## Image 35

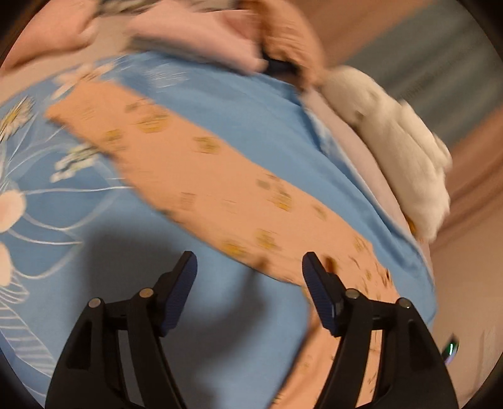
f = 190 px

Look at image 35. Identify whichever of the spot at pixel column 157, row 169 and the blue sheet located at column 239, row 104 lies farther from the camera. blue sheet located at column 239, row 104
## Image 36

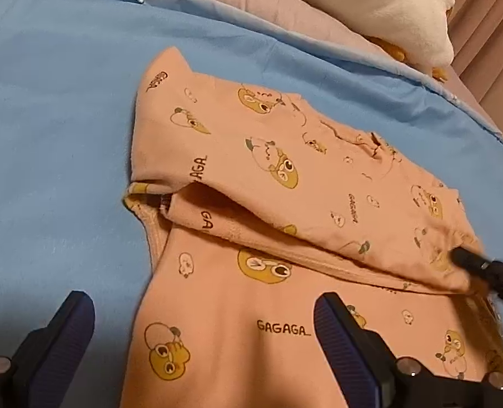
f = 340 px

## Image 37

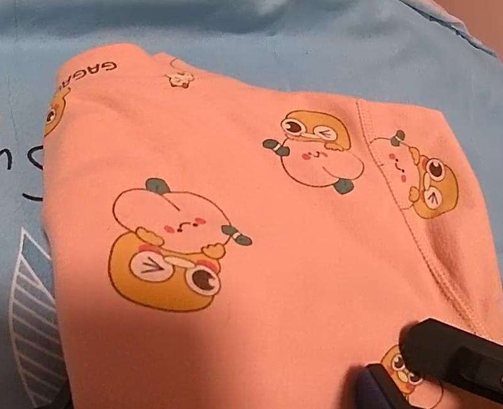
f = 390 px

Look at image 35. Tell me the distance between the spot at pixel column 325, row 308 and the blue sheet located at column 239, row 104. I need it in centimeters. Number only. 26.5
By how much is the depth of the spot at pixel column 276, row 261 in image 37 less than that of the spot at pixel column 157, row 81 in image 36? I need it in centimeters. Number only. 9.6
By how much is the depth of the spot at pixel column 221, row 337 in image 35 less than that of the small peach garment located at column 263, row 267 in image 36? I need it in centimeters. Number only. 6.4
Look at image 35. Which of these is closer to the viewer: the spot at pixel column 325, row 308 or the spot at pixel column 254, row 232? spot at pixel column 325, row 308
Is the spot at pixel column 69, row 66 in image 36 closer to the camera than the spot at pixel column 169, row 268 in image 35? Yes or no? No.
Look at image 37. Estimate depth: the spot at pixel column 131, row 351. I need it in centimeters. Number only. 8.9
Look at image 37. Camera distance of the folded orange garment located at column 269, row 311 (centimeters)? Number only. 11.0
